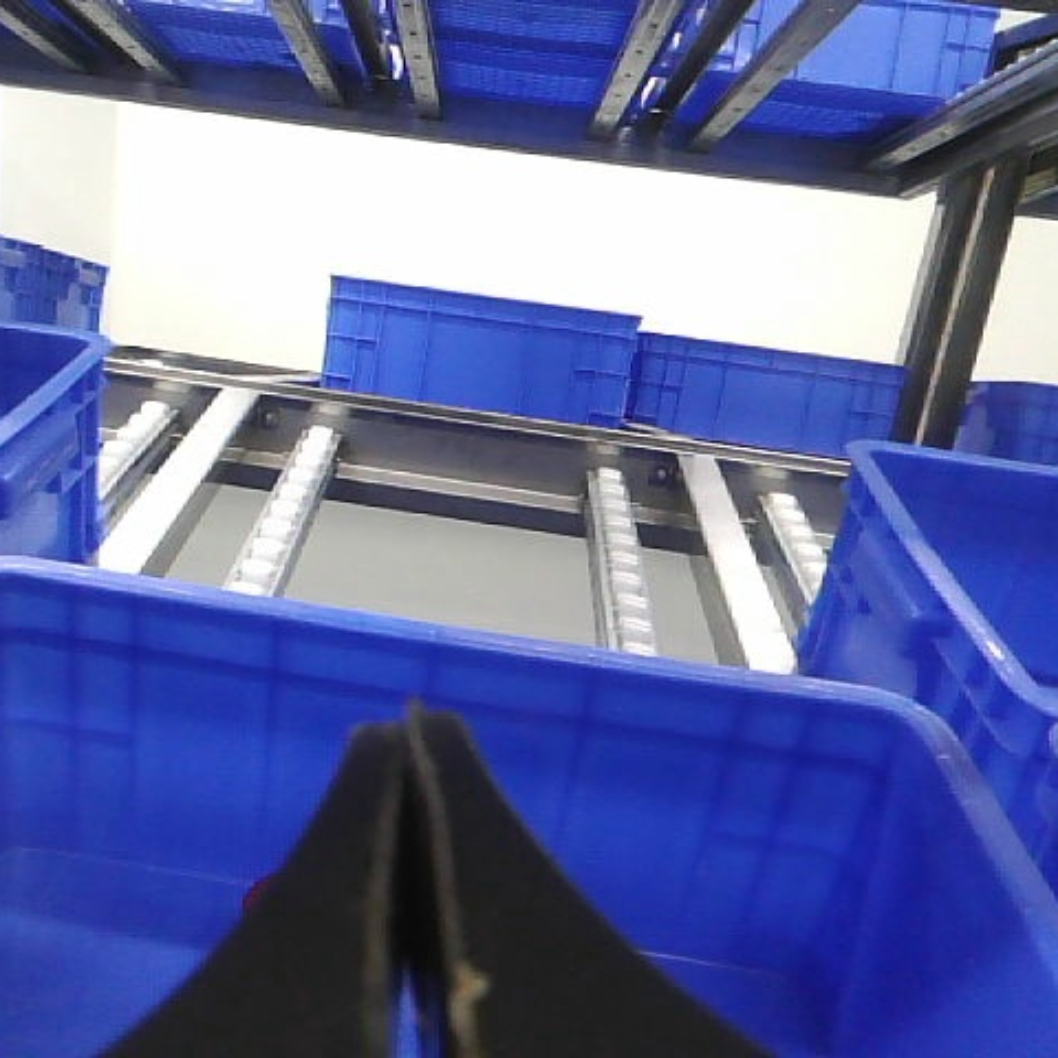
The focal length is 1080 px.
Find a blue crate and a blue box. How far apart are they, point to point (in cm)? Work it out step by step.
Blue crate: at (468, 351), depth ≈ 138.5 cm
Blue box: at (23, 814), depth ≈ 52.0 cm
Difference across the image ≈ 43.8 cm
Depth difference = 138.5 − 52.0 = 86.5 cm
Distance = √(difference across the image² + depth difference²) = √(43.8² + 86.5²) = 97.0 cm
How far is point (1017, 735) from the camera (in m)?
0.474
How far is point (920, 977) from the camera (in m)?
0.406
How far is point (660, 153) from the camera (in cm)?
211.4
